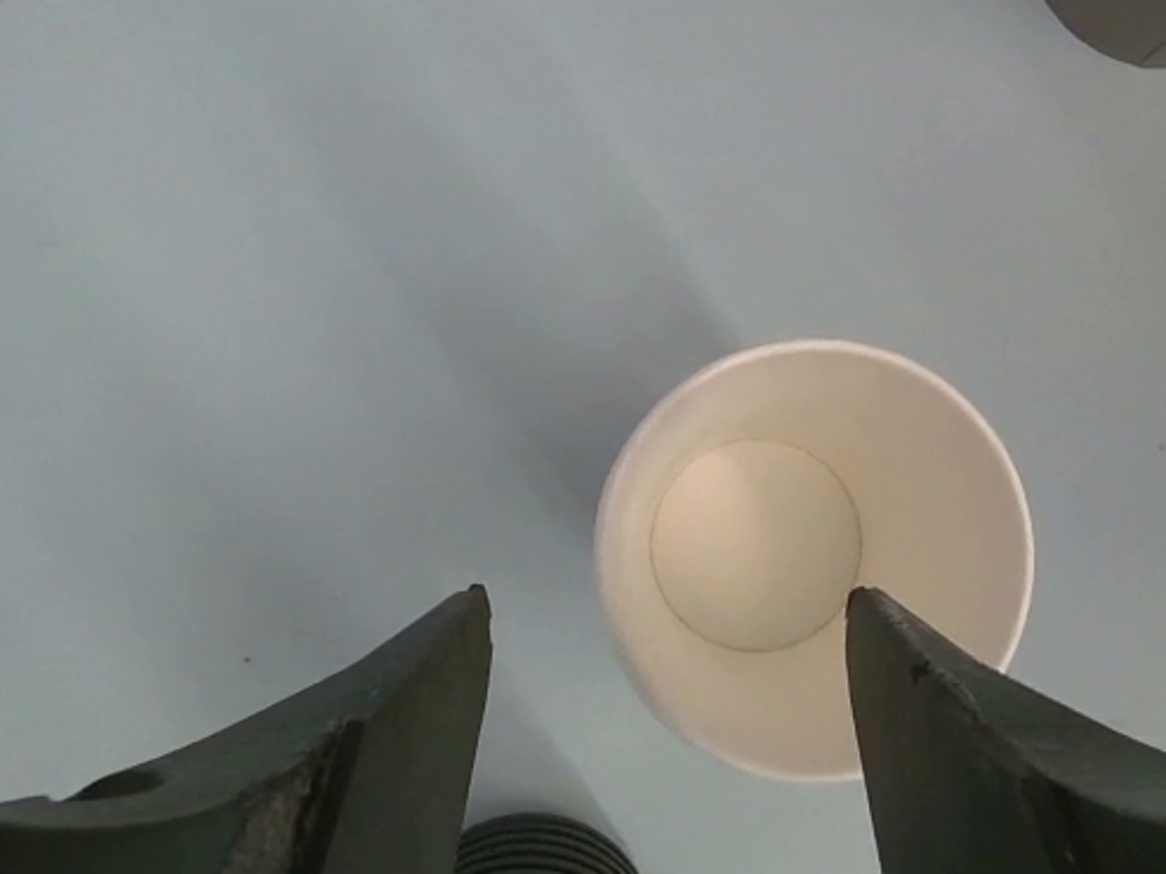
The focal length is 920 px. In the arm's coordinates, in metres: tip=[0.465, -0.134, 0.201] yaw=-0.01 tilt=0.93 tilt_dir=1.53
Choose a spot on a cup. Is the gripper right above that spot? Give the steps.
Cup: at (804, 472)
Going straight down, the gripper lands at: (650, 580)
Offset right in the picture ≈ 0.045 m
Offset up in the picture ≈ 0.031 m
Picture right, in the arm's axes = (cos(yaw), sin(yaw)) = (cos(-0.01), sin(-0.01)) = (1.000, -0.010)
Picture up, in the arm's axes = (-sin(yaw), cos(yaw)) = (0.010, 1.000)
Move = offset right × picture right + offset up × picture up = 0.045 × (1.000, -0.010) + 0.031 × (0.010, 1.000) = (0.045, 0.031) m
Target = tip + move = (0.465, -0.134) + (0.045, 0.031) = (0.510, -0.103) m
Length of the move = √(0.045² + 0.031²) = 0.055 m
Lined up (within 0.02 m)? 0.055 ≥ 0.02, so no
